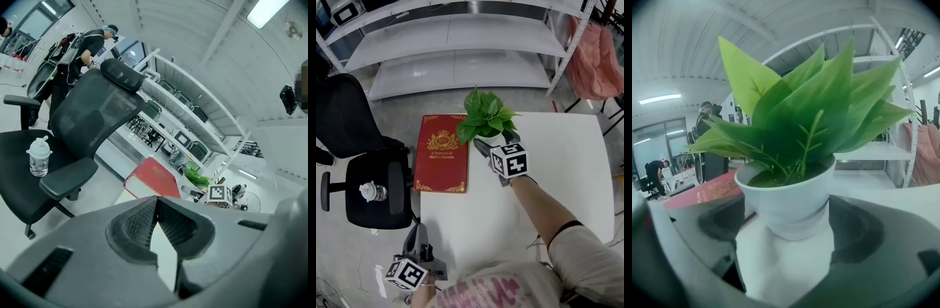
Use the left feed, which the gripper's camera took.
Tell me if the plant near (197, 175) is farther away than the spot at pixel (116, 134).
nope
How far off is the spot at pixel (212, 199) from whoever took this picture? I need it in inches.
9.5
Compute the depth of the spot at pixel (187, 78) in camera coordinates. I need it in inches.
39.2
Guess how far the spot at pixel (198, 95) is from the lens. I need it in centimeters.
116.8
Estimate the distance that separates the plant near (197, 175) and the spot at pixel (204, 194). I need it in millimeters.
104
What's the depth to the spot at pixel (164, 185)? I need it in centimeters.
27.3
